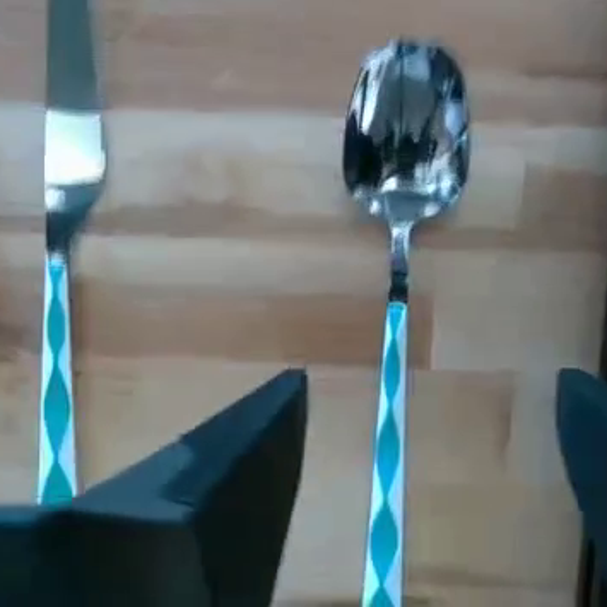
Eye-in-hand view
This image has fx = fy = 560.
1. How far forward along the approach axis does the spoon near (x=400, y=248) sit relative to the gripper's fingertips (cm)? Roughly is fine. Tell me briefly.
Around 9 cm forward.
